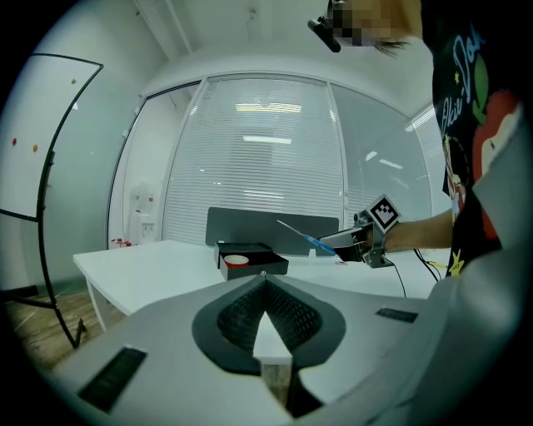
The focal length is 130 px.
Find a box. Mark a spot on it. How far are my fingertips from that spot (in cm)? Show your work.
Where the fingertips would meet: pixel (273, 267), depth ≈ 11.0 cm
Box: pixel (251, 259), depth ≈ 50.7 cm
Forward = object depth − fingertip depth = 50.7 − 11.0 = 39.7 cm
Right of the fingertips ≈ -6.3 cm
Down from the fingertips ≈ 15.7 cm
Straight-line distance = √(forward² + right² + down²) = √(39.7² + (-6.3)² + 15.7²) = 43.2 cm
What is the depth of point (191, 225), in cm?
74.1
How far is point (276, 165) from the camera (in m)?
0.78
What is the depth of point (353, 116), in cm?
81.8
